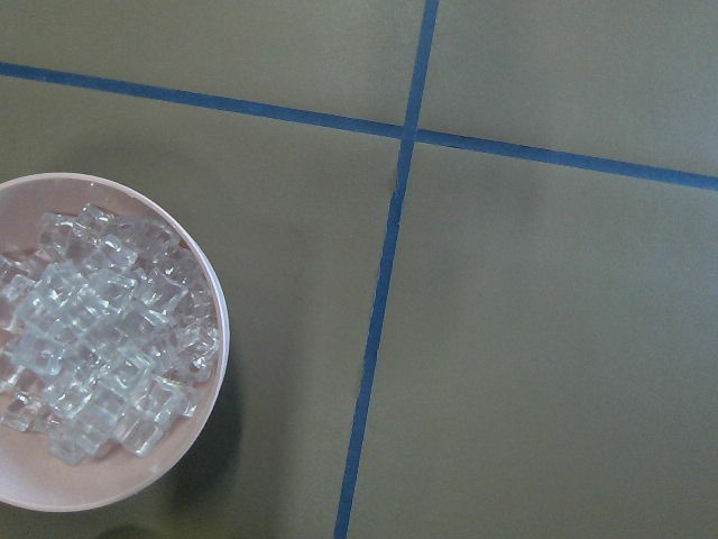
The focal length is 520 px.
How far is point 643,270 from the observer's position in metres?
0.396

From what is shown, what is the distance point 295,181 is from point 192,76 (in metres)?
0.115

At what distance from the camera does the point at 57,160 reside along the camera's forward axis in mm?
408

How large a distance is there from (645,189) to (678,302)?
0.295ft

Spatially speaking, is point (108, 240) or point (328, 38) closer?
point (108, 240)

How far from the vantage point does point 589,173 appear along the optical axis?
0.397 metres

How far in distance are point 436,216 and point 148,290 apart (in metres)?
0.215

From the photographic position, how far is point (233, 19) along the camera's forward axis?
1.330 ft

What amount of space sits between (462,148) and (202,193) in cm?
20.5

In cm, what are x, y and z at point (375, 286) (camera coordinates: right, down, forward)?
(1.2, 1.5, 40.1)

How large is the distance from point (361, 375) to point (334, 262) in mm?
90

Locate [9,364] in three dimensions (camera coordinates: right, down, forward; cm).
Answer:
(-24.4, 6.7, 36.0)

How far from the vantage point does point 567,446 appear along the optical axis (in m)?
0.396

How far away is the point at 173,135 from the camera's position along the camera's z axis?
1.330ft

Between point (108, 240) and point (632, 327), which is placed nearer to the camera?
point (108, 240)

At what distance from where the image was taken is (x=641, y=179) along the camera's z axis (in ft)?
1.300

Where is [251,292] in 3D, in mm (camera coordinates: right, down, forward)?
(-84, 19, 403)

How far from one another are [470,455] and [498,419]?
35 millimetres

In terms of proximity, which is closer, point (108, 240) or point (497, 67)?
point (108, 240)

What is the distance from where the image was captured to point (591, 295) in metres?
0.397

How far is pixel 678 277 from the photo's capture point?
0.395m
